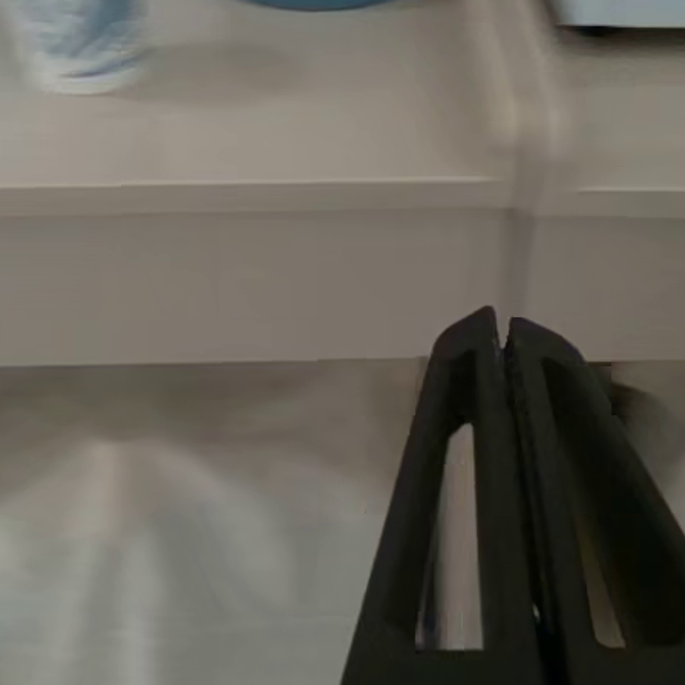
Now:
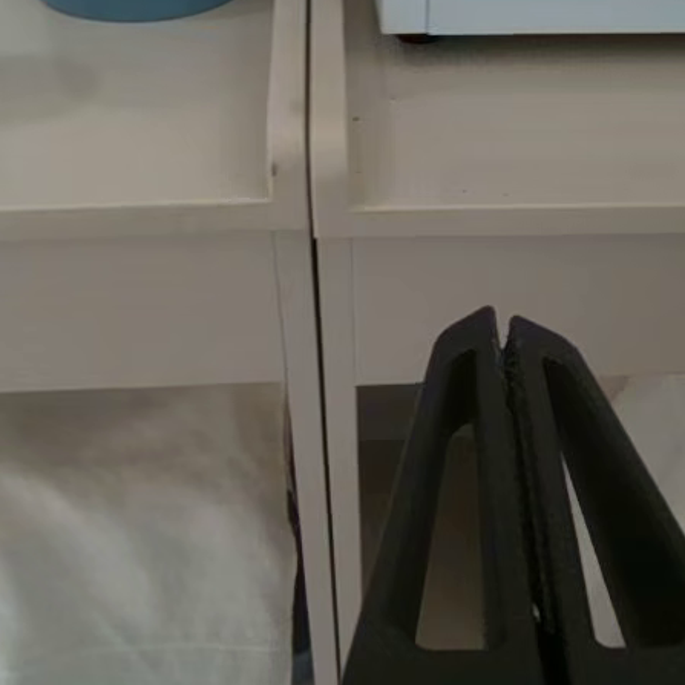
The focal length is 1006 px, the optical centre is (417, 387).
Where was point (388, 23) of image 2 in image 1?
[576, 15]
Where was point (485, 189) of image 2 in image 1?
out of view
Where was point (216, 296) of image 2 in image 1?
[422, 270]
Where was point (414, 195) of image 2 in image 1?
[622, 176]
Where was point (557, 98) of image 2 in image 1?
out of view
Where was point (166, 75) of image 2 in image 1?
[361, 62]
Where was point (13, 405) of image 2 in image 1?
[159, 382]
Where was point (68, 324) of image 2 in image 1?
[279, 294]
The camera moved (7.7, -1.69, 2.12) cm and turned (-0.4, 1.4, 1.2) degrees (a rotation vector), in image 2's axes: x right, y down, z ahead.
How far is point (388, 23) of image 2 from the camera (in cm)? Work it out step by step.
Same point in image 1: (576, 15)
Lens distortion: small
Without the rotation = (576, 15) rotated by (0.4, -1.4, -1.2) degrees = (543, 5)
Parallax in x = 543 - 388 = 155 px
Pixels from centre = 543 - 417 = 126 px
Depth = (focal length · move right - pixels from centre · move ahead) / parallax = (1006 · 7.7 - 126 · 2.12) / 155 = (7746.2 - 267.12) / 155 = 7479.08 / 155 = 48.3 cm
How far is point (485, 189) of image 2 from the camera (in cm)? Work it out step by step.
Same point in image 1: out of view, so can't triangulate
Depth by eye ≈ 41.8 cm
